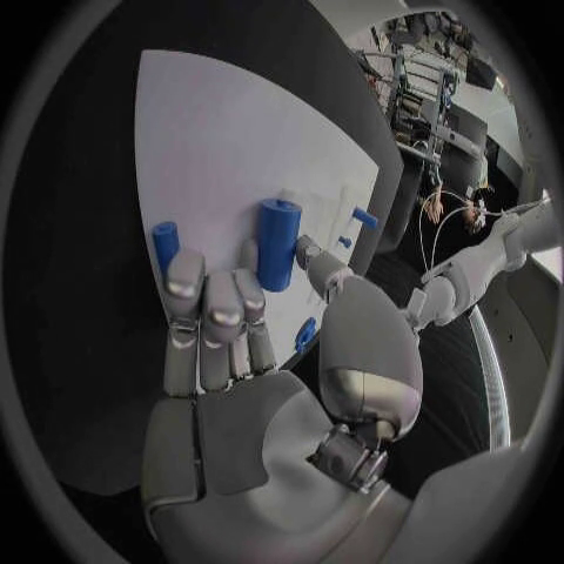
the upright blue cylinder at pixel 279,243 observed depth - 0.124m
the spot at 306,163 observed depth - 0.137m
the spot at 148,267 observed depth - 0.084m
the spot at 293,276 observed depth - 0.210m
the spot at 330,139 observed depth - 0.143m
the spot at 405,181 observed depth - 0.895m
